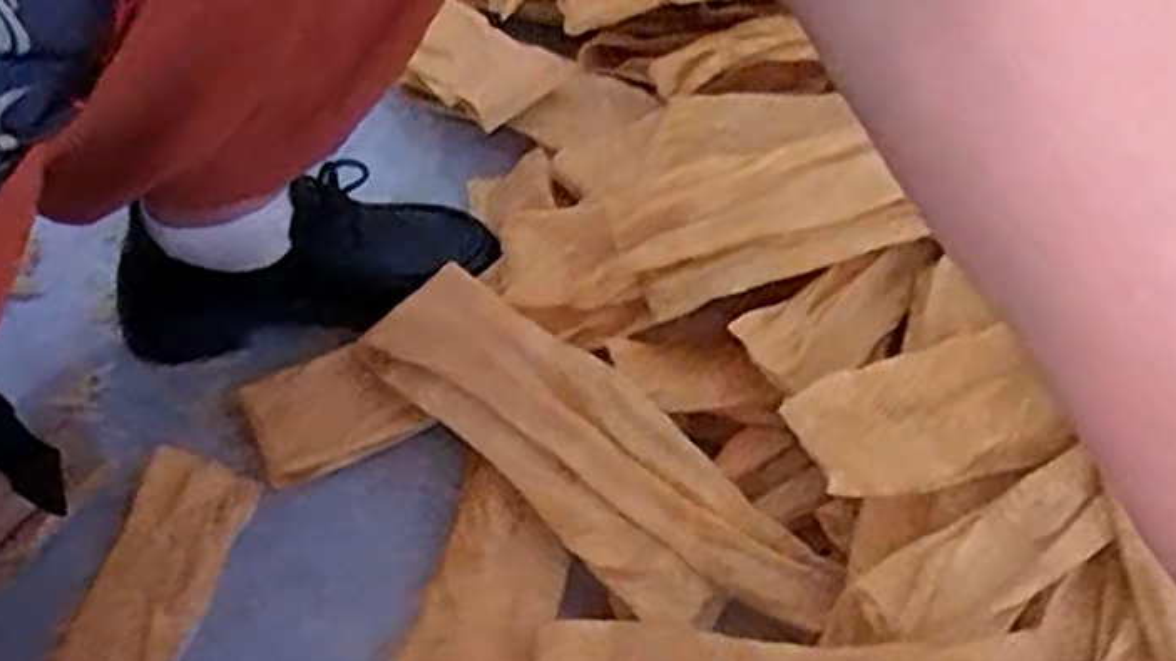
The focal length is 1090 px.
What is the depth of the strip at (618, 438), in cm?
62.8
